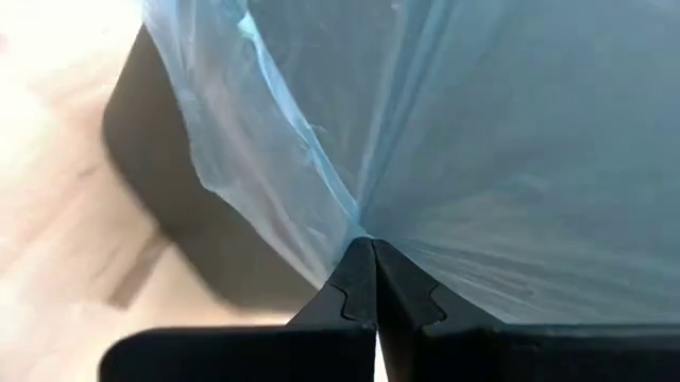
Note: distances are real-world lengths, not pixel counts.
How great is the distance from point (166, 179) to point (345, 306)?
0.15 meters

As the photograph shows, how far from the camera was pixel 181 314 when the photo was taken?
0.546 ft

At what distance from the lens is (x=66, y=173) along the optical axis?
14.4 cm

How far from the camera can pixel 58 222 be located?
0.14 m

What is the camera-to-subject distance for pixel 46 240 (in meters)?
0.13

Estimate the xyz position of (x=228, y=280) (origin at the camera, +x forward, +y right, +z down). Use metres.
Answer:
(0.183, -0.060, 0.046)

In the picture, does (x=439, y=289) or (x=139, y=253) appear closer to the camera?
(x=439, y=289)

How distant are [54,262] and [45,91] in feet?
0.24

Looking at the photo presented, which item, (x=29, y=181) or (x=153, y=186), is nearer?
(x=29, y=181)

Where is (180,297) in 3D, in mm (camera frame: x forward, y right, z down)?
(168, -80, 51)

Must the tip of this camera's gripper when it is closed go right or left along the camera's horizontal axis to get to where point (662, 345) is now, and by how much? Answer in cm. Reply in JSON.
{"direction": "right", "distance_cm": 2.3}

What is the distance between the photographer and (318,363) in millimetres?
36

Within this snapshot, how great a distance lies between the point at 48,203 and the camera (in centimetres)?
13.7

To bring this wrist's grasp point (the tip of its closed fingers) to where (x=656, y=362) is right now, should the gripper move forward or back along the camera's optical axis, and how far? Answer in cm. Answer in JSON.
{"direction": "back", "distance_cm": 7.3}

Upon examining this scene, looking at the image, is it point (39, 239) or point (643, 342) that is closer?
point (643, 342)

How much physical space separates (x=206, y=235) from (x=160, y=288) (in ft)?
0.11

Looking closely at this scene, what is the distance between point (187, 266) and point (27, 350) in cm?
6.6

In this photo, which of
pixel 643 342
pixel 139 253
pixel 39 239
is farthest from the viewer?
pixel 139 253

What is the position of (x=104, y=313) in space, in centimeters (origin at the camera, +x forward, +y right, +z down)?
(14.2, -9.9, 5.0)

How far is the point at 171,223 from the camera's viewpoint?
0.572 feet

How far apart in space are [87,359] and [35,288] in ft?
0.11

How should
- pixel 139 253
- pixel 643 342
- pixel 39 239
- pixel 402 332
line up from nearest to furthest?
pixel 643 342 → pixel 402 332 → pixel 39 239 → pixel 139 253

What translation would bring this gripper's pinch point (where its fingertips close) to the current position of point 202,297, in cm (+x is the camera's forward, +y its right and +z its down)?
(6.7, -8.3, 3.4)

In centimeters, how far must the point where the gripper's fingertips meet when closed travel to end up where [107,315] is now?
11.7

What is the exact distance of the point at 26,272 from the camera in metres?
0.13

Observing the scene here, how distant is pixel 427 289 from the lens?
7.0cm

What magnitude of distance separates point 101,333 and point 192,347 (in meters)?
0.14
